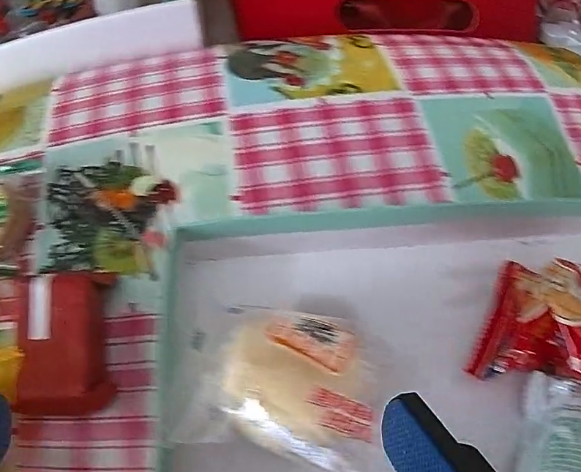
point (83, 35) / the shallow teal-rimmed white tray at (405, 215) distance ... 11 inches.
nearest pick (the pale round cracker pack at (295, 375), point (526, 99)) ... The pale round cracker pack at (295, 375).
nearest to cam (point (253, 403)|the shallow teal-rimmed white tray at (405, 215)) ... Point (253, 403).
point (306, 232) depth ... 9 inches.
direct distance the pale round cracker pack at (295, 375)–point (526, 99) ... 11 inches.
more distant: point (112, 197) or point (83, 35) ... Point (83, 35).
